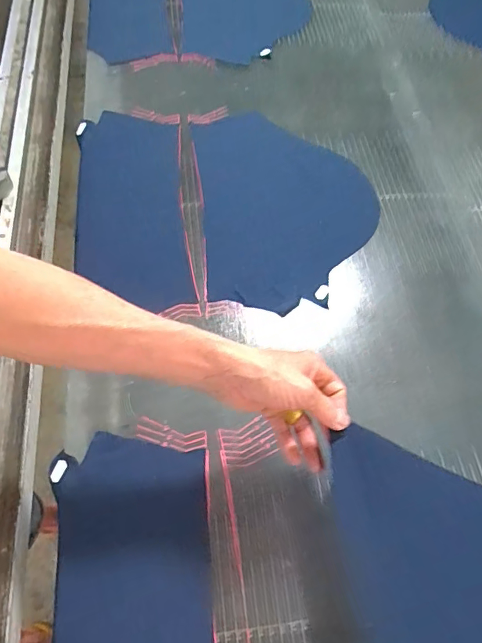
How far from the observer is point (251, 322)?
0.560 m

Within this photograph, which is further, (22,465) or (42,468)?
(42,468)

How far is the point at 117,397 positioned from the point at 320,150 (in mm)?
459

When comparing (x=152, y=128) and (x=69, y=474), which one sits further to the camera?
(x=152, y=128)

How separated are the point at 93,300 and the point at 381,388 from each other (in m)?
0.341

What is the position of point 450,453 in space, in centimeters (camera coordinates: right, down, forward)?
(22.7, 14.3, 50.4)

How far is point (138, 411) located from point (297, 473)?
180 mm

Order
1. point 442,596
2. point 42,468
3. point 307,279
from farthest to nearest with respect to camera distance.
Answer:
point 42,468 > point 307,279 > point 442,596

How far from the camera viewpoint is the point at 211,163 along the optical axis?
0.676m

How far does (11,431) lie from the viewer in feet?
1.596

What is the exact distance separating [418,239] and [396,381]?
0.715 feet

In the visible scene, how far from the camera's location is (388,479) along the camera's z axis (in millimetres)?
479

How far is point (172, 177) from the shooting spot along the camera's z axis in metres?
0.724

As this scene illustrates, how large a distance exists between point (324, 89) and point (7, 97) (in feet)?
1.626

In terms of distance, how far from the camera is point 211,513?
460mm

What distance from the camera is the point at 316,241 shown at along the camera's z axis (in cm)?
62.9

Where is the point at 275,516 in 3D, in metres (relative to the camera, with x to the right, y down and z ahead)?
(0.034, 0.192, 0.459)

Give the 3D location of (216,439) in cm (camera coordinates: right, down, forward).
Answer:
(-2.6, 12.5, 49.4)

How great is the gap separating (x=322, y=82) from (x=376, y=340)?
19.03 inches

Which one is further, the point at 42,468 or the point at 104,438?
the point at 42,468

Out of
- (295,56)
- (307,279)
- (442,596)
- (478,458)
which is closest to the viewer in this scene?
(442,596)

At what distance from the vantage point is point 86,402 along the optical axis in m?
0.502

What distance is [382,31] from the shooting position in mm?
849
